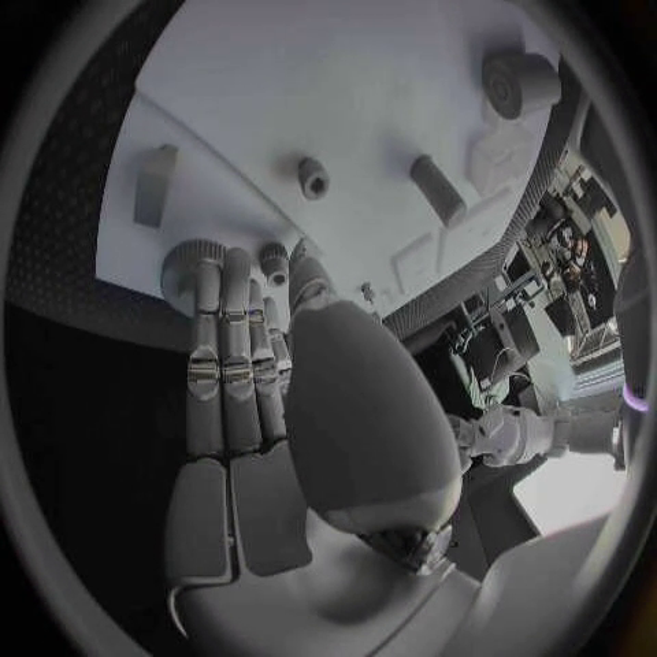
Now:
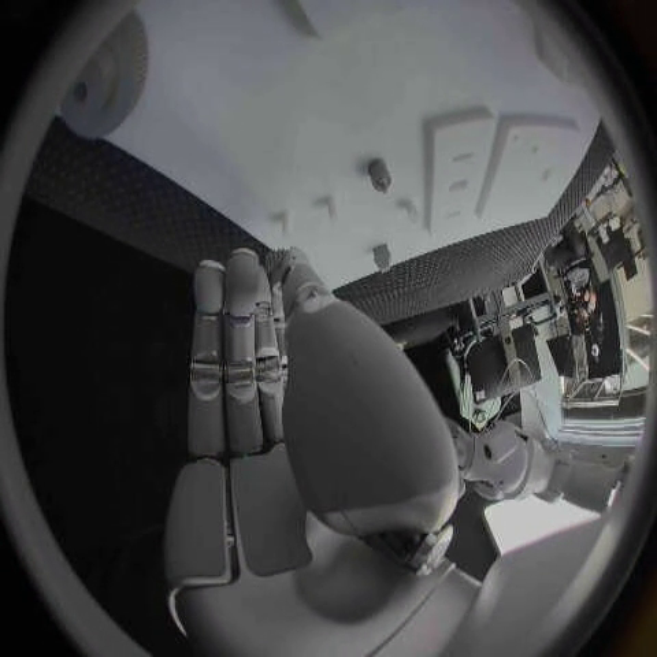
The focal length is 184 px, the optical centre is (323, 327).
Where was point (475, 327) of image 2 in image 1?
[469, 324]
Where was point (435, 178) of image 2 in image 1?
[403, 276]
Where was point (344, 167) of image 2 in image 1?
[347, 291]
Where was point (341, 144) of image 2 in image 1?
[345, 284]
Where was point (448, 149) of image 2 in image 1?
[408, 262]
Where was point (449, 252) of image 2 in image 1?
[425, 294]
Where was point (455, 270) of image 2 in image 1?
[434, 299]
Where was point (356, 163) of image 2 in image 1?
[354, 287]
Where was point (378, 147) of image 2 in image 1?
[366, 277]
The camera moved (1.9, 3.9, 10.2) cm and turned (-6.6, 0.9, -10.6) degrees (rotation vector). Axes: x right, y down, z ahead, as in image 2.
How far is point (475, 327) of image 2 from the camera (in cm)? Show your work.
In image 1: (469, 324)
Lens distortion: too large to triangulate
Estimated depth ≈ 84.7 cm
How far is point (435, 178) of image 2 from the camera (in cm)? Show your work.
In image 1: (403, 276)
Lens distortion: too large to triangulate
Estimated depth ≈ 11.4 cm
